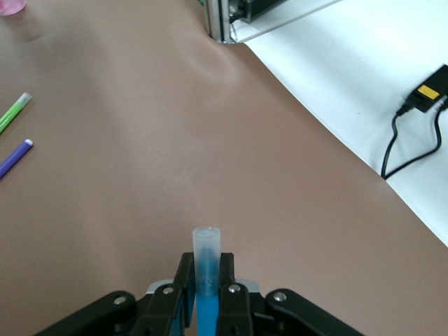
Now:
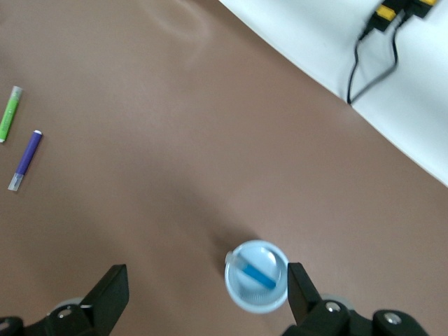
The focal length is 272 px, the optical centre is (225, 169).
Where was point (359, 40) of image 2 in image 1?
[397, 115]
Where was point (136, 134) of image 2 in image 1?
[134, 165]
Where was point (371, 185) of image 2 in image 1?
[406, 284]
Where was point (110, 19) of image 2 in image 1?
[141, 51]
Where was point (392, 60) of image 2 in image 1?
[434, 141]
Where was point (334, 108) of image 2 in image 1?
[365, 180]
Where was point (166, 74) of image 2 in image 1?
[183, 110]
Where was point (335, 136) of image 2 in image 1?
[364, 213]
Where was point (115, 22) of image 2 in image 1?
[146, 54]
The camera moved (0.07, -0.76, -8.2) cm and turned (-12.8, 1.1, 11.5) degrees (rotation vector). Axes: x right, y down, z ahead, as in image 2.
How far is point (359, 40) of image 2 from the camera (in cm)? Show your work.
In image 1: (397, 115)
Lens distortion: small
Corrected for the turn = (397, 115) rotated by (12.8, -1.1, -11.5) degrees = (383, 13)
Shift in y = 13 - 40 = -27 px
Pixels from centre = 13 - 169 = -156 px
Depth = (focal length × move down - pixels from centre × move ahead) / shift = (272 × (-0.76) - (-156) × (-8.2)) / (-27) = (-206.72 - 1279.2) / (-27) = -1485.92 / (-27) = 55.0 cm
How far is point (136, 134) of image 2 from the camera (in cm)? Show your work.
In image 1: (134, 165)
Lens distortion: small
Corrected for the turn = (134, 165) rotated by (12.8, -1.1, -11.5) degrees = (121, 123)
Shift in x = 121 - 136 = -15 px
Pixels from centre = 121 - 225 = -104 px
Depth = (focal length × move right - pixels from centre × move ahead) / shift = (272 × 0.07 - (-104) × (-8.2)) / (-15) = (19.04 - 852.8) / (-15) = -833.76 / (-15) = 55.6 cm
